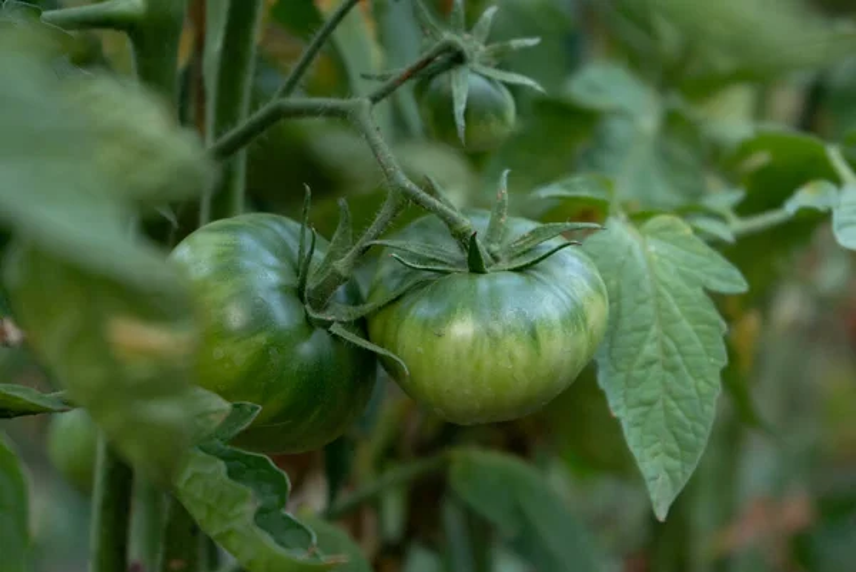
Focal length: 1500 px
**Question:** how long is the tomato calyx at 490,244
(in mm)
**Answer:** 60 mm

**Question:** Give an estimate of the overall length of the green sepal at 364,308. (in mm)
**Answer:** 33 mm

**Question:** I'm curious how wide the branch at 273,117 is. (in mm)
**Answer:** 5 mm

